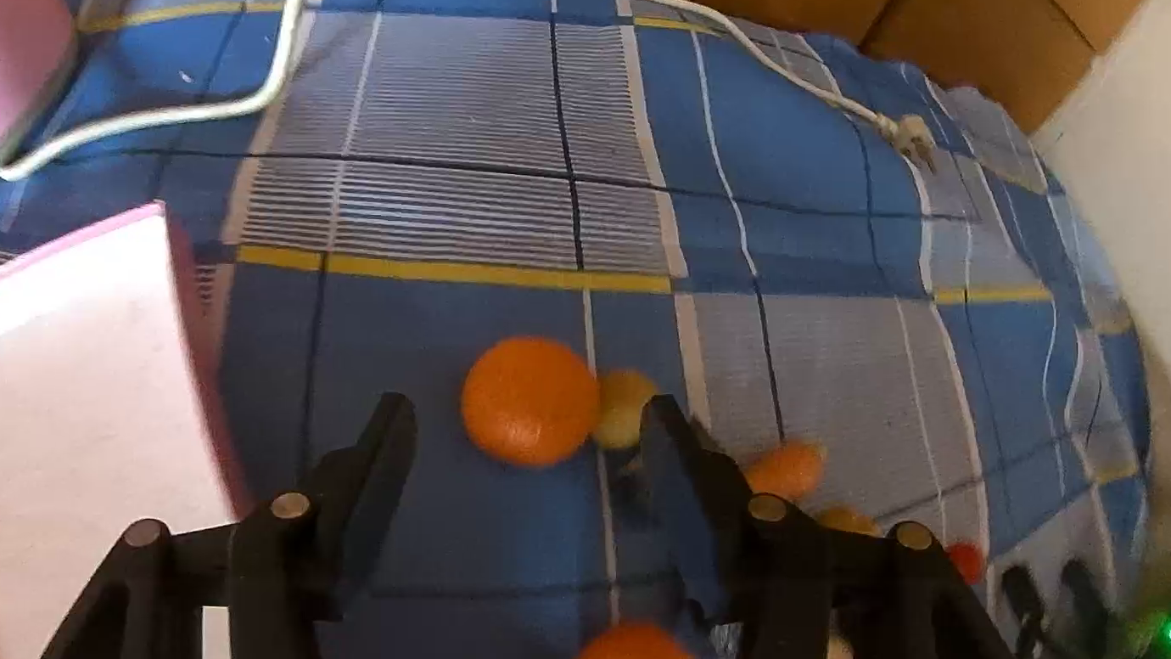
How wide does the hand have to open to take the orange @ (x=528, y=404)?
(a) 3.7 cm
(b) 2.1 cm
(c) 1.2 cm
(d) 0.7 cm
a
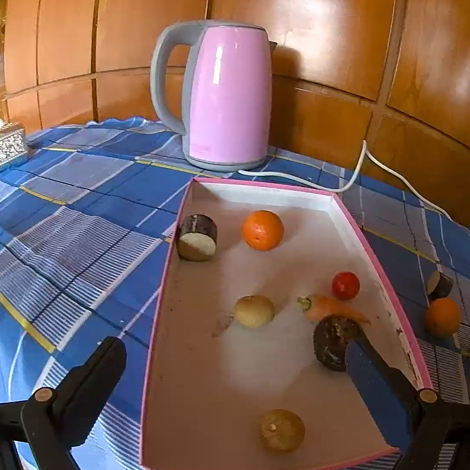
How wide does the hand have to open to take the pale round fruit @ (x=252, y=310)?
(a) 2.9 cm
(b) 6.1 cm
a
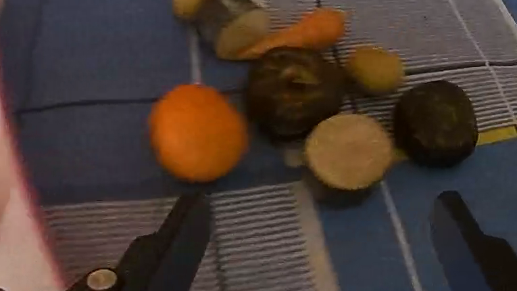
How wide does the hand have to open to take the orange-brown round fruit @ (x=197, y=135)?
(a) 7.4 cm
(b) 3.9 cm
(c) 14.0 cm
b
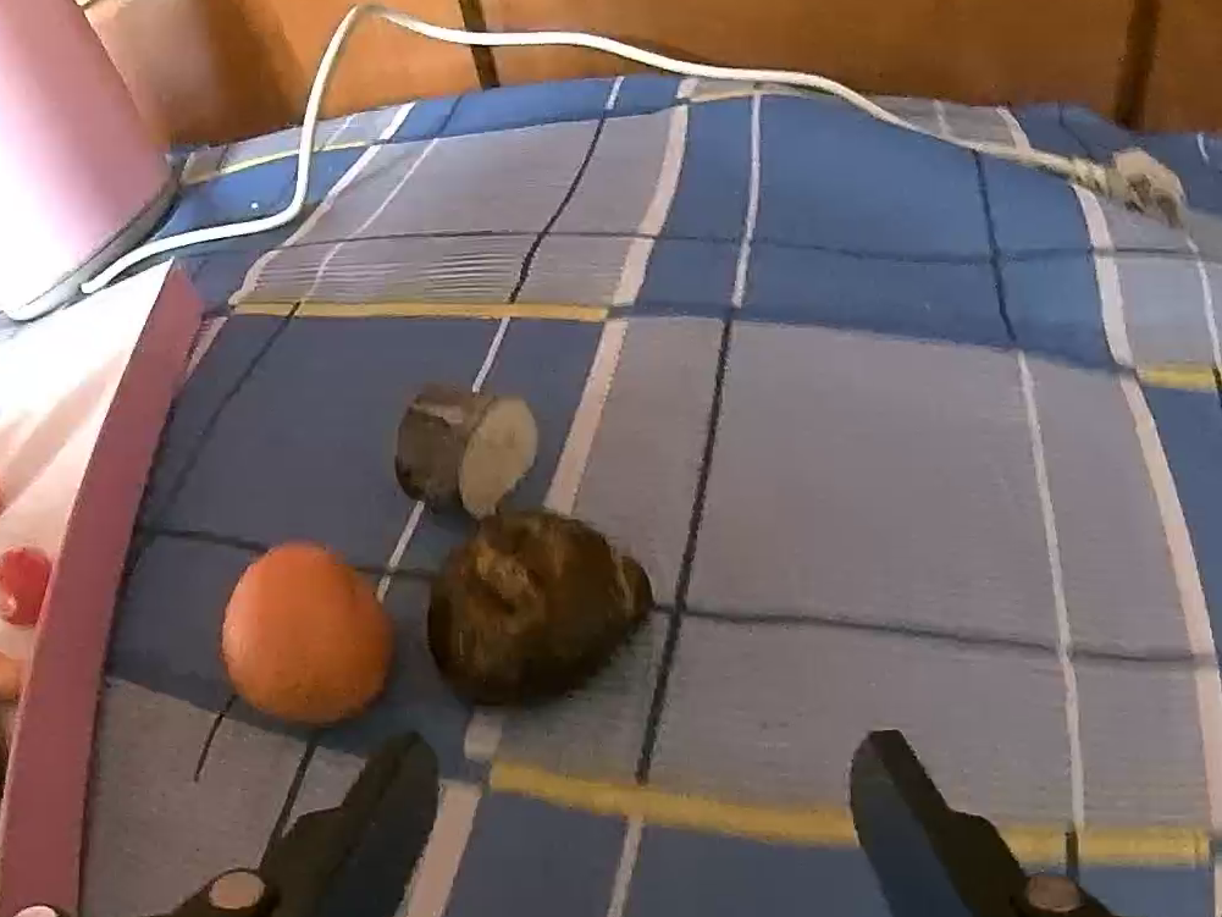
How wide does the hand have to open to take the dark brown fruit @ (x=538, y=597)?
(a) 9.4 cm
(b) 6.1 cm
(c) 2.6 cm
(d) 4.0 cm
d
